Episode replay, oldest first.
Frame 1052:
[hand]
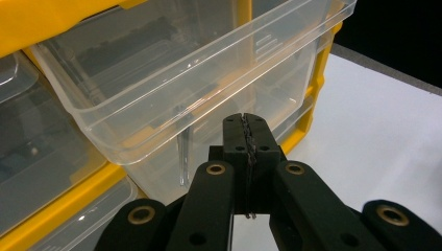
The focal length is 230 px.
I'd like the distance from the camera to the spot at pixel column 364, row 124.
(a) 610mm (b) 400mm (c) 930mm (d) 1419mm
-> b
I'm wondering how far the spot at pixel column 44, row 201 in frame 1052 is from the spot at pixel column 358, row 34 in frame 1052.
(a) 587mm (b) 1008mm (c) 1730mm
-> c
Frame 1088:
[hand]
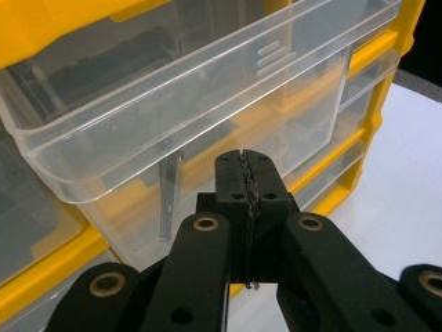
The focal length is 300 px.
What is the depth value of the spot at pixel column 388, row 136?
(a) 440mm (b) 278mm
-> a
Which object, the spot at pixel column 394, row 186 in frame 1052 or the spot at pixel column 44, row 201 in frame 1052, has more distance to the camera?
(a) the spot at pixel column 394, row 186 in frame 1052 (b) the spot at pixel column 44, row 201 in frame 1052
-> a
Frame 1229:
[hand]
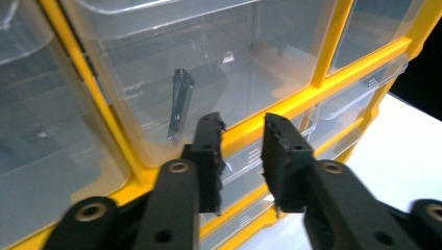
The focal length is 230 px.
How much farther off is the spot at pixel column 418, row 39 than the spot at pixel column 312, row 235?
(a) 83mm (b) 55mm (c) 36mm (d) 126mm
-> d
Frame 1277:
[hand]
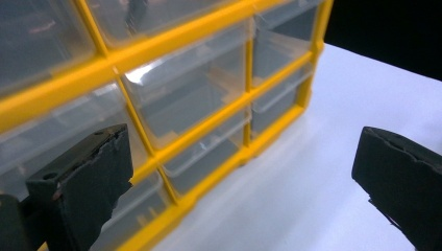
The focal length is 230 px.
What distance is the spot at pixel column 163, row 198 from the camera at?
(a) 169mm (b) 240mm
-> b
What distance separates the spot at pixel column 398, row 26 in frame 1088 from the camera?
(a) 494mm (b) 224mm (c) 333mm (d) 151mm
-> b
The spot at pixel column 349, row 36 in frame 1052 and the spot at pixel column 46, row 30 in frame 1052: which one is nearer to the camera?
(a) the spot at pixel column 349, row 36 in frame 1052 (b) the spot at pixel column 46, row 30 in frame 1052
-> b
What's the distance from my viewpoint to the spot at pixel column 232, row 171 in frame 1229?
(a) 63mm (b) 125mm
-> b
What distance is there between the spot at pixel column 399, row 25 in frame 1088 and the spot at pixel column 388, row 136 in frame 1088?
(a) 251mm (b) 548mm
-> a
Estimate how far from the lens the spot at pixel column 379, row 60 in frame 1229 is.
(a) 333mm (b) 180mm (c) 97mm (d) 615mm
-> b
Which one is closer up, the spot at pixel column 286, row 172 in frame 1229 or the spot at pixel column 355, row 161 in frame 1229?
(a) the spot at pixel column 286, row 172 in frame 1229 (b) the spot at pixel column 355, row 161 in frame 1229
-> a
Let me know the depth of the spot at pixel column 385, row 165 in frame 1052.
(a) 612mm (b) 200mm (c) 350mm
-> c
